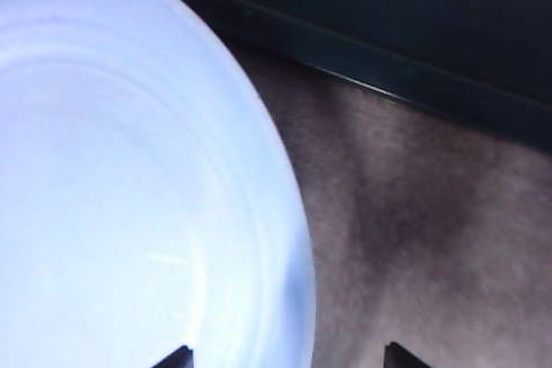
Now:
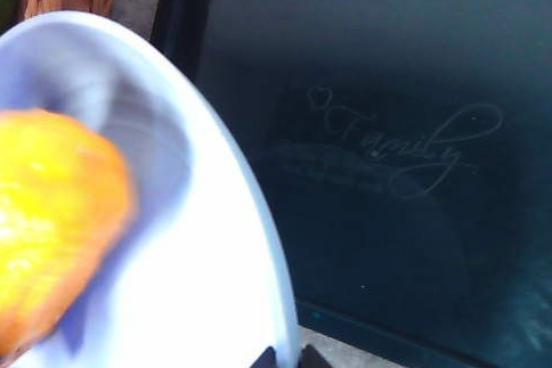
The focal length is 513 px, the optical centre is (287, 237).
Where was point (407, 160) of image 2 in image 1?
out of view
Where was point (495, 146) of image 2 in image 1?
out of view
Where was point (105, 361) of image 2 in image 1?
out of view
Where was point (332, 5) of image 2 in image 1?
out of view
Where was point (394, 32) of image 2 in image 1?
out of view
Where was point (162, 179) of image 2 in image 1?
out of view
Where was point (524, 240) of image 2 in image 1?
out of view
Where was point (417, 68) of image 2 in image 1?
out of view
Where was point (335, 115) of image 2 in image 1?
out of view
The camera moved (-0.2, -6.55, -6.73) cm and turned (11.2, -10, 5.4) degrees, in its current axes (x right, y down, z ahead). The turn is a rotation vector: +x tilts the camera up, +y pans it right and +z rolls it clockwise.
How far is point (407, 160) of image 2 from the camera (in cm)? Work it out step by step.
Match in image 1: out of view, so can't triangulate
Depth ≈ 21.2 cm
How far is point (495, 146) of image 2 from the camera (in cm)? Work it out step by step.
Match in image 1: out of view, so can't triangulate
Depth ≈ 19.6 cm
